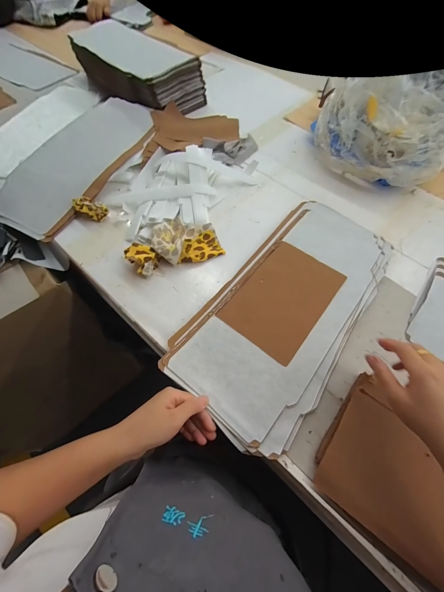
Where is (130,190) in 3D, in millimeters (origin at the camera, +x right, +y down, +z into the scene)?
(-202, -233, 551)

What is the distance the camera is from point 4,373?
526 mm

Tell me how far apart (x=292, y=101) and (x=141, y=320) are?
803mm

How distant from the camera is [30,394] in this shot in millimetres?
599

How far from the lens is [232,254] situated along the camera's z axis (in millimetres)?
486

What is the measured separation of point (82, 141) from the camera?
1.902 ft

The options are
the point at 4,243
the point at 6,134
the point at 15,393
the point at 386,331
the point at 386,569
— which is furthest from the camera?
the point at 6,134

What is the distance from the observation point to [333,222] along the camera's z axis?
1.658ft

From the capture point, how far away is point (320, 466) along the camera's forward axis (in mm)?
308

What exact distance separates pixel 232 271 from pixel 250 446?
0.933 feet

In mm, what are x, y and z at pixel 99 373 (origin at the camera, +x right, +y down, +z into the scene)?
(-334, 212, 678)

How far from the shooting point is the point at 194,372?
0.355 metres

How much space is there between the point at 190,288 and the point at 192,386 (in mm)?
173

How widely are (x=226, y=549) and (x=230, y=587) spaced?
0.021m

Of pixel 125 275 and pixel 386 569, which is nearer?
pixel 386 569

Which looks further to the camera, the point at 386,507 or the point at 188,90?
the point at 188,90

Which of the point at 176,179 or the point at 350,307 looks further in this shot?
the point at 176,179

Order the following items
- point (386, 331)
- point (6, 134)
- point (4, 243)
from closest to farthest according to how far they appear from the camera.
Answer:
1. point (386, 331)
2. point (4, 243)
3. point (6, 134)

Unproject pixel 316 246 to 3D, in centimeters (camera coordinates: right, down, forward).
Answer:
(18.1, -9.5, 47.6)

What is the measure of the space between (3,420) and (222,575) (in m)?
0.670

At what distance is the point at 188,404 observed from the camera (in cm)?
30.4

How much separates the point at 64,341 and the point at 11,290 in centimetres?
17.2

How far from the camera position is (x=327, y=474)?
11.87 inches
